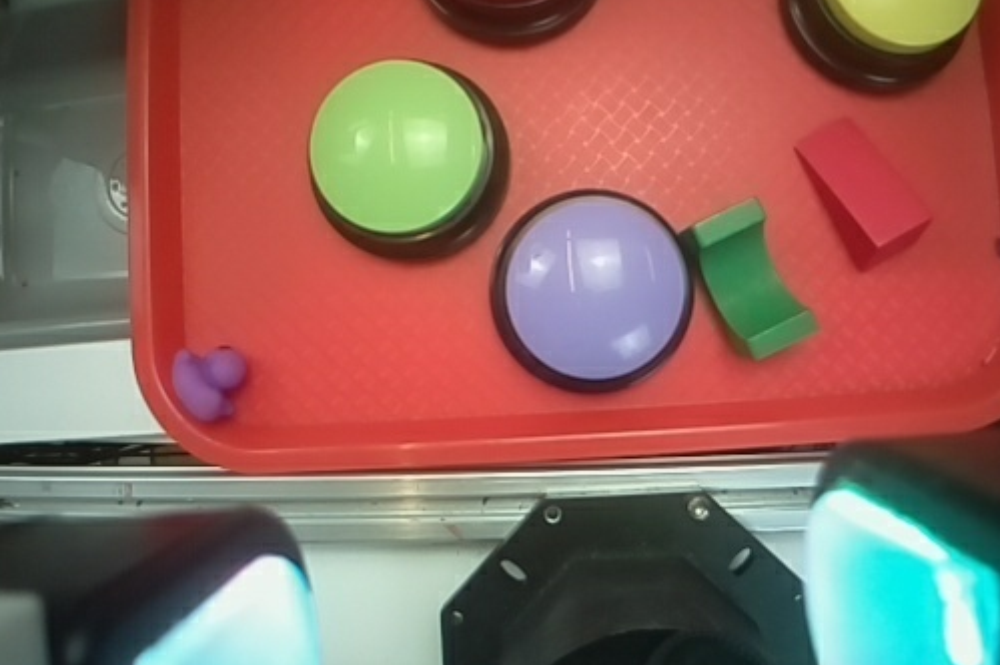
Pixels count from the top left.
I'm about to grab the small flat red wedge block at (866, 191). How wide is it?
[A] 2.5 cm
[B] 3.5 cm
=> [B] 3.5 cm
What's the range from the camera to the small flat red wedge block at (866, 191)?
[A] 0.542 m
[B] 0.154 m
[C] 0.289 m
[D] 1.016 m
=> [C] 0.289 m
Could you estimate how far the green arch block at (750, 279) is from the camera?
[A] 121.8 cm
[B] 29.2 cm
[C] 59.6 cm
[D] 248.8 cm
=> [B] 29.2 cm
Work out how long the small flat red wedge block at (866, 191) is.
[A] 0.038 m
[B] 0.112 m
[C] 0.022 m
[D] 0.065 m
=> [D] 0.065 m
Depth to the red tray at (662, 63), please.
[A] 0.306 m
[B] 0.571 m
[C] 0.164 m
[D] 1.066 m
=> [A] 0.306 m
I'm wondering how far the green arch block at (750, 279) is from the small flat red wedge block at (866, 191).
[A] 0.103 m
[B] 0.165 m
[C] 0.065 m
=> [C] 0.065 m
